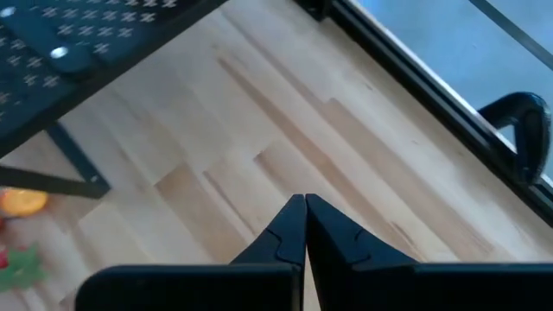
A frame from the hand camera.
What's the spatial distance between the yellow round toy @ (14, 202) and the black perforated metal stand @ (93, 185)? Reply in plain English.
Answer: The distance from the yellow round toy @ (14, 202) to the black perforated metal stand @ (93, 185) is 6.8 cm.
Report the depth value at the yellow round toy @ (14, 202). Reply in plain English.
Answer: The yellow round toy @ (14, 202) sits 24.1 cm from the camera.
